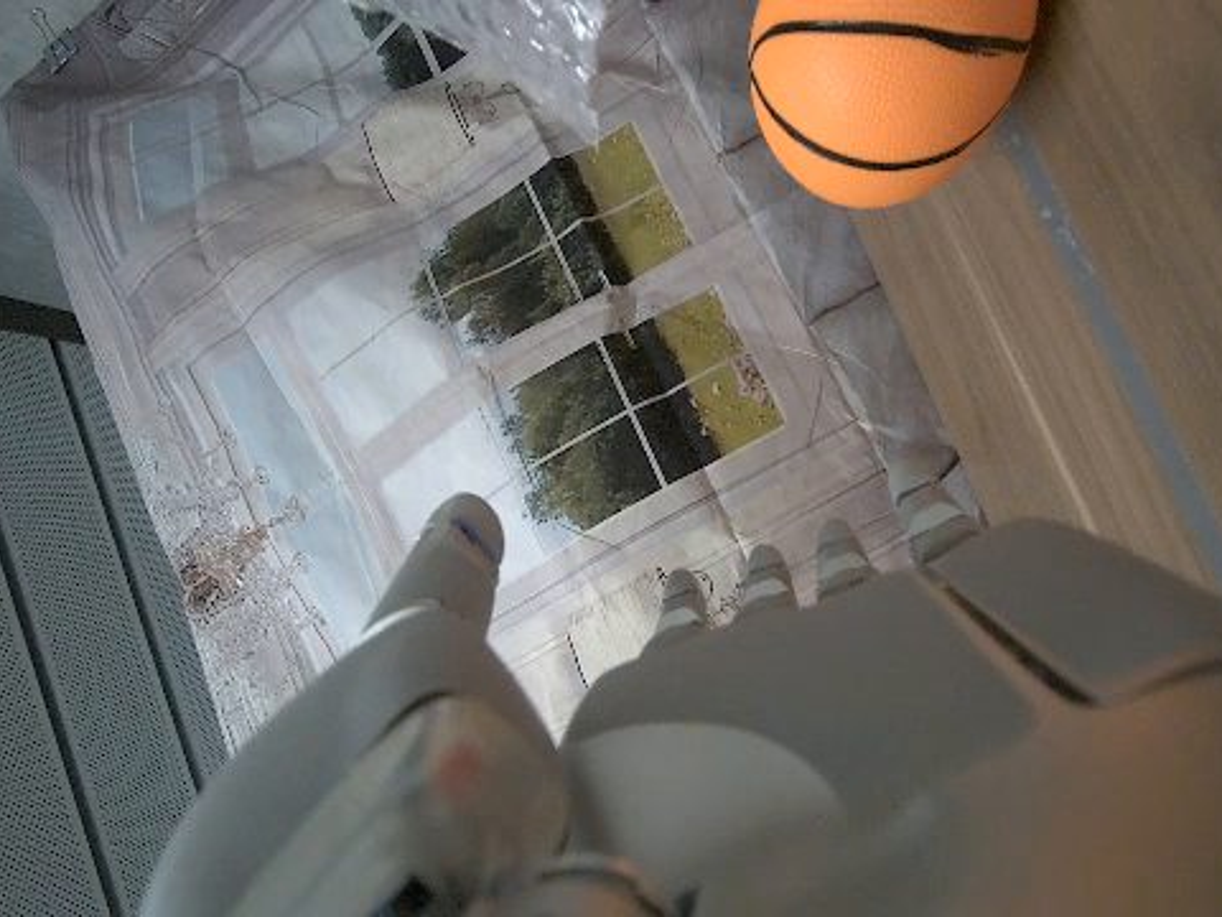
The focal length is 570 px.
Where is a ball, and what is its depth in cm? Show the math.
Location: (892, 95)
Edges: (754, 104), (1009, 104)
Span in the image = 1009 − 754 = 255 px
Physical span ≈ 10.2 cm
Distance from the camera = focal length × physical span ÷ span in the image = 570 × 10.2 ÷ 255 = 22.8 cm
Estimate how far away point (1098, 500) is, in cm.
33.6
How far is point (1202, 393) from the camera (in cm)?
23.3
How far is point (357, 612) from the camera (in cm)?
60.0
